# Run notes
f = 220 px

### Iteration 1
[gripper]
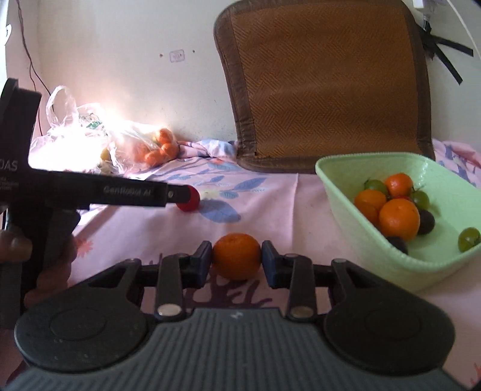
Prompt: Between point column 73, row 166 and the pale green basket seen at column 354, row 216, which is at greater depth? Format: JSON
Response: {"value": "point column 73, row 166"}

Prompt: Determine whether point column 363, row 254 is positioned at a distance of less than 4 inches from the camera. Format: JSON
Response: {"value": false}

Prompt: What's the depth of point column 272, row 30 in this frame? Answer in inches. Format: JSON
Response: {"value_in": 12.0}

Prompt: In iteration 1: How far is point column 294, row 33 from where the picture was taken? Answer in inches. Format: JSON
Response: {"value_in": 11.7}

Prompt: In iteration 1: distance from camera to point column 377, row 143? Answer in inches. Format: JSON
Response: {"value_in": 13.2}


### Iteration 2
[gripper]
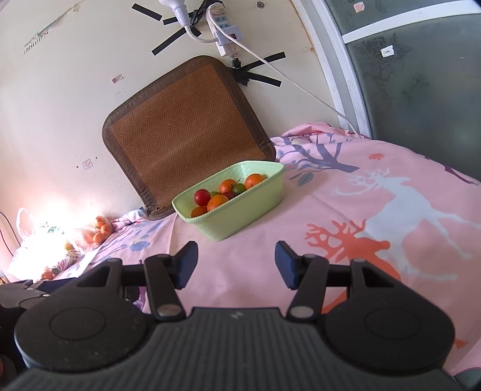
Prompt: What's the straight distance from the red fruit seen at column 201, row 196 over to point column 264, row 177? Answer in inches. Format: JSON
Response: {"value_in": 4.4}

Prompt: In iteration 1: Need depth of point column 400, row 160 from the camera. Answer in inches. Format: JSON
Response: {"value_in": 8.7}

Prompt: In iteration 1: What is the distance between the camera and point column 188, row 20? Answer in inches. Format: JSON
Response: {"value_in": 13.3}

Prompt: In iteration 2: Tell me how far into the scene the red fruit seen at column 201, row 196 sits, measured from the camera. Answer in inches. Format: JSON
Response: {"value_in": 14.6}

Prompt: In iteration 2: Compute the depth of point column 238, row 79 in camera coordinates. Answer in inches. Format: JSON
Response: {"value_in": 21.2}

